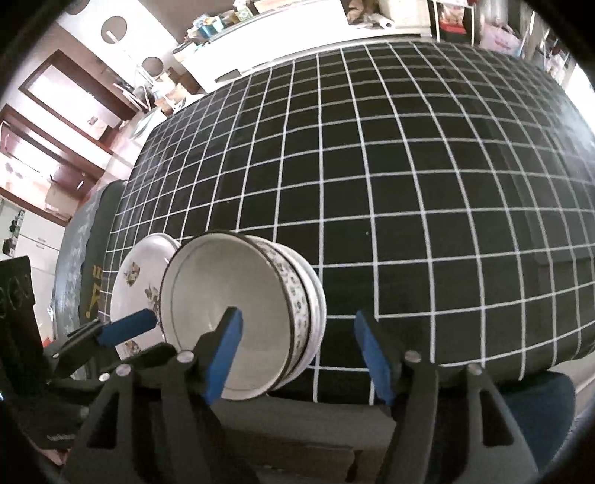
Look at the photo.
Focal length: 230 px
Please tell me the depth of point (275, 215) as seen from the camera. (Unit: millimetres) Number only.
251
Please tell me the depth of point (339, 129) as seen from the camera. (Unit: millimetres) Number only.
258
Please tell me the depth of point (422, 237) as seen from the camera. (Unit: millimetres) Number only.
188
